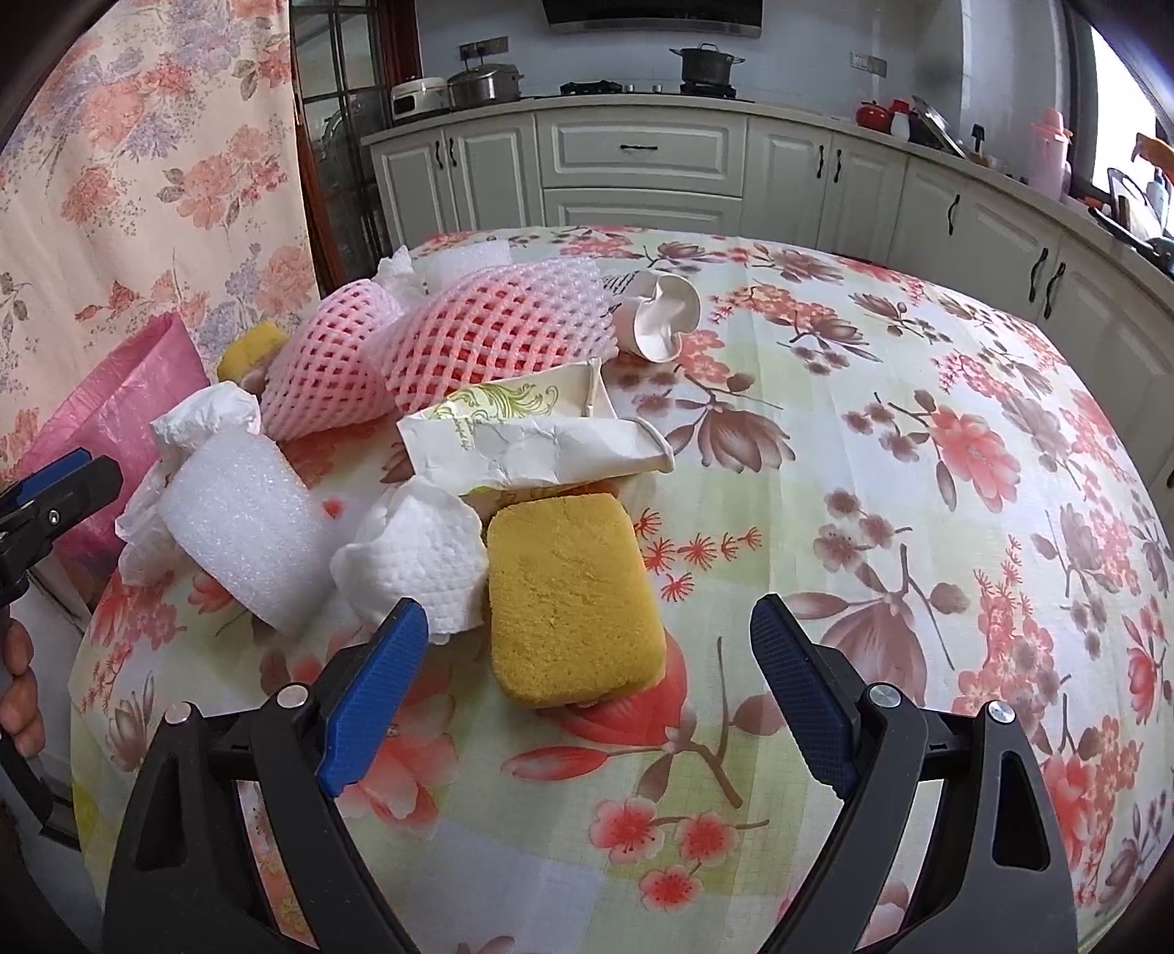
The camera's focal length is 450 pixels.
What's the minimum gripper opening that fits around the yellow sponge at (577,627) in cm? Roughly is fine. Say it as you would aloud. Answer: five centimetres
Which is further off, the crushed paper cup at (654,306) or the tissue at (417,544)? Answer: the crushed paper cup
How far is the crushed paper cup at (654,306) from the yellow sponge at (577,627) in cm? Roughly is fine. Say it as you would aloud. Answer: eighteen centimetres
